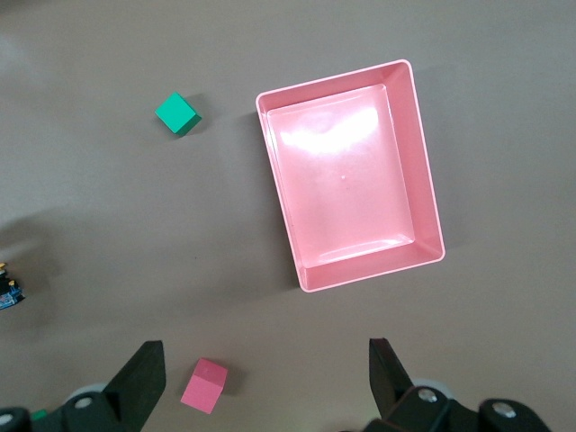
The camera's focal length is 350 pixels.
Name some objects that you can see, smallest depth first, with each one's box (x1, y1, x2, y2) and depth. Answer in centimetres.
- green object: [156, 92, 202, 136]; 57.2 cm
- small blue toy figure: [0, 263, 25, 310]; 62.8 cm
- pink plastic bin: [256, 60, 445, 292]; 63.0 cm
- pink cube: [181, 358, 228, 414]; 63.1 cm

